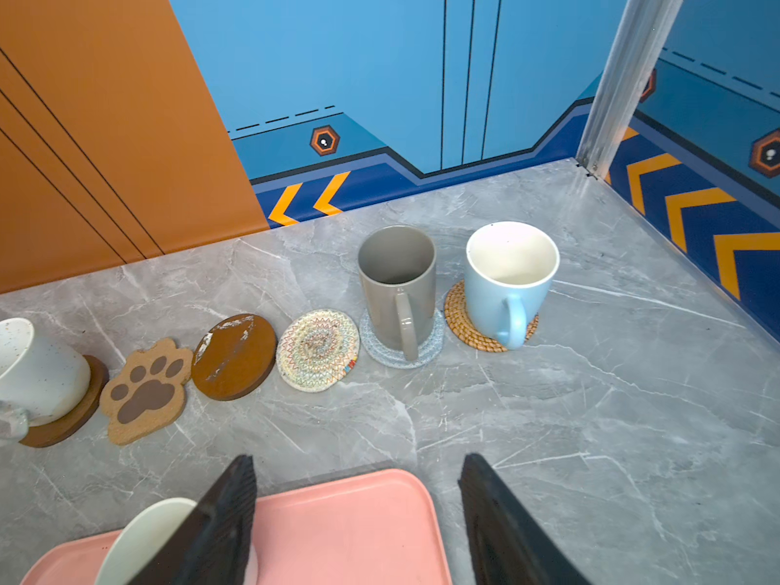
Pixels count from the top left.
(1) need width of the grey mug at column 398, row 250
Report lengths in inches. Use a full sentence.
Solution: To fit around the grey mug at column 398, row 250, the fingers should spread 2.8 in.
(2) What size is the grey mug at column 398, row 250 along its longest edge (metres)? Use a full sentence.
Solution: The span of the grey mug at column 398, row 250 along its longest direction is 0.131 m.
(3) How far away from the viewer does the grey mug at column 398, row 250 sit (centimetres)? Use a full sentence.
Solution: Looking through the camera, the grey mug at column 398, row 250 is about 36.1 cm away.
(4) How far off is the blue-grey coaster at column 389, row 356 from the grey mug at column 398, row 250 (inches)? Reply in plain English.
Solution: Straight-line distance, the grey mug at column 398, row 250 to the blue-grey coaster at column 389, row 356: 4.6 in.
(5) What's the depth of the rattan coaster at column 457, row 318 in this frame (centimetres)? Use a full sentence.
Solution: The range from the camera to the rattan coaster at column 457, row 318 is 40.3 cm.
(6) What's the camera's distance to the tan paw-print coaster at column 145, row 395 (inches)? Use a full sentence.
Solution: The tan paw-print coaster at column 145, row 395 sits 15.8 in from the camera.
